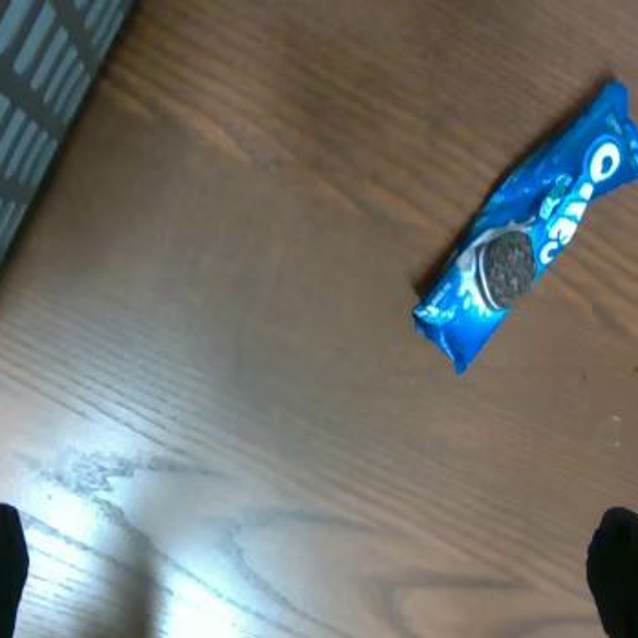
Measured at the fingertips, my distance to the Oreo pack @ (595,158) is 32.3 cm.
